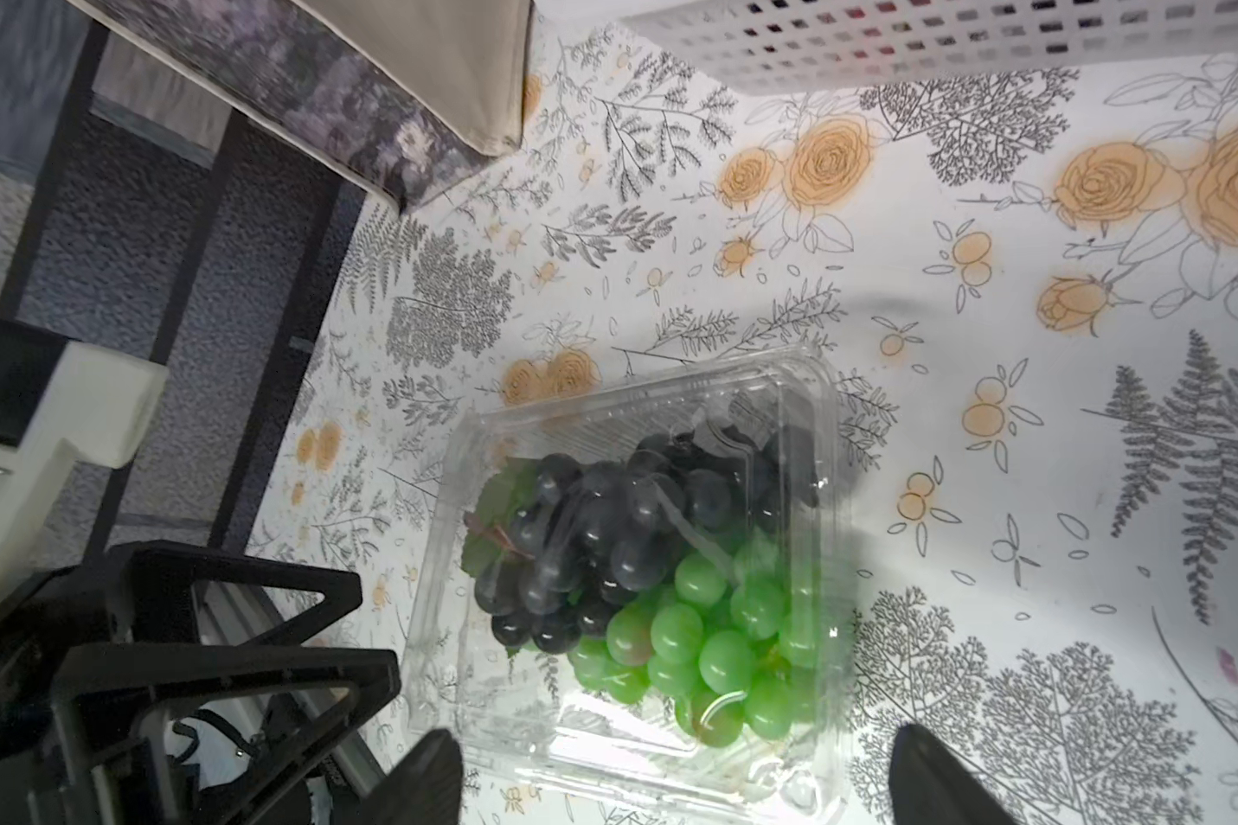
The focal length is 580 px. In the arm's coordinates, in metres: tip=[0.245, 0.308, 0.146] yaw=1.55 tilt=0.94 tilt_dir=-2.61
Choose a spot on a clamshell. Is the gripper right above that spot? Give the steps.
Clamshell: at (593, 768)
Spot straight below the gripper: (901, 687)
Offset right in the image: about -0.135 m
Offset up in the image: about -0.040 m
Image right, in the arm's axes = (cos(yaw), sin(yaw)) = (cos(1.55), sin(1.55)) = (0.021, 1.000)
Image up, in the arm's axes = (-sin(yaw), cos(yaw)) = (-1.000, 0.021)
Move = offset right * image right + offset up * image up = -0.135 * (0.021, 1.000) + (-0.040) * (-1.000, 0.021) = (0.037, -0.136) m
Target = tip + move = (0.245, 0.308) + (0.037, -0.136) = (0.282, 0.172) m
Distance to move = sqrt(0.037^2 + (-0.136)^2) = 0.141 m
Lined up (within 0.02 m)? 0.141 >= 0.02, so no
